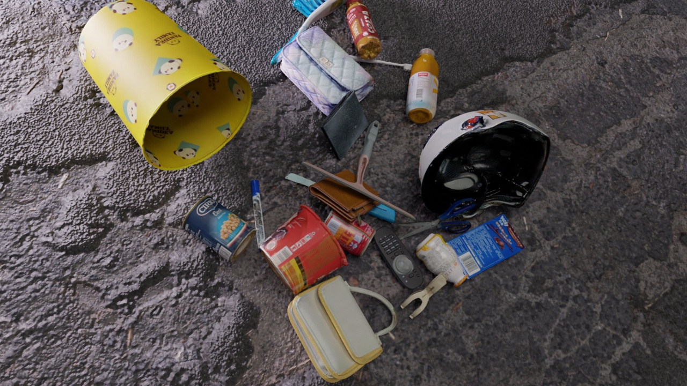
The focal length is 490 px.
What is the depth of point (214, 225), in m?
0.856
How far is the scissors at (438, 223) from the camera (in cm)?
98.3
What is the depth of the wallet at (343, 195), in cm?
95.6
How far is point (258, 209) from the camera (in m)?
0.942
